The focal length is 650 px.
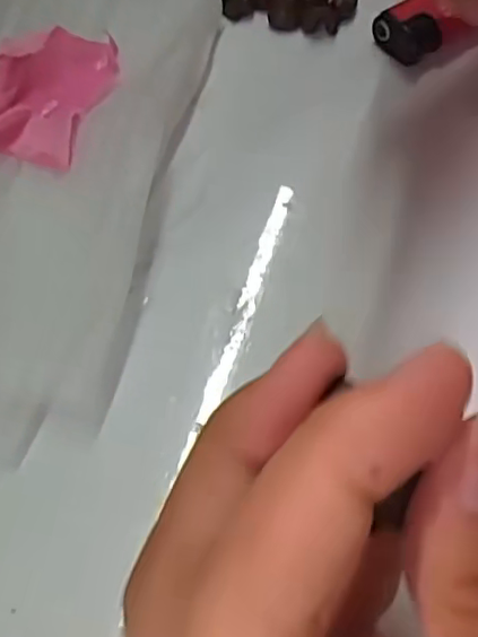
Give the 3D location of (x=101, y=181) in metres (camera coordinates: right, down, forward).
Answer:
(-0.037, -0.036, 0.178)

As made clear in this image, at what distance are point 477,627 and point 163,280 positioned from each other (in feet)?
0.38

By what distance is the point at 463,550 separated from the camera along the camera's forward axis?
0.271ft

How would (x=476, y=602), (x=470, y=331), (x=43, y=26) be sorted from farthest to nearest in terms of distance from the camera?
(x=43, y=26)
(x=470, y=331)
(x=476, y=602)

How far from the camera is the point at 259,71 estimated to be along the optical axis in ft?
0.70

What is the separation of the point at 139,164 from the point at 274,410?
10.5cm

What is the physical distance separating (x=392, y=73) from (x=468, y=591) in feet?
0.56

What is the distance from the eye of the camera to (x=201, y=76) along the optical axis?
20.0 cm

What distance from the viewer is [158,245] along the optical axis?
17.6 centimetres

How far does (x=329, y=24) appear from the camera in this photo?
0.718 feet

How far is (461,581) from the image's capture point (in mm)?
81

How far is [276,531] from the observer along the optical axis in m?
0.07

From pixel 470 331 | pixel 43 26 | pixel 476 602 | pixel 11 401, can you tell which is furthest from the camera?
pixel 43 26

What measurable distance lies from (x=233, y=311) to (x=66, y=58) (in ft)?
0.30

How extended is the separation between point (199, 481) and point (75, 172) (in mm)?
108

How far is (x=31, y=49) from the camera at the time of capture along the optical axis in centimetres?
19.1

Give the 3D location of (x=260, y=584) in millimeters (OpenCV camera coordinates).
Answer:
(2, 29, 69)

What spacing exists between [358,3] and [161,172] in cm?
9.3

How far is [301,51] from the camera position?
21.6 centimetres

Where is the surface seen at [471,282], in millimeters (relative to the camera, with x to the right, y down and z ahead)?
(63, -10, 178)

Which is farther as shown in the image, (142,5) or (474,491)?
(142,5)

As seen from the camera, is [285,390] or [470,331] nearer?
[285,390]
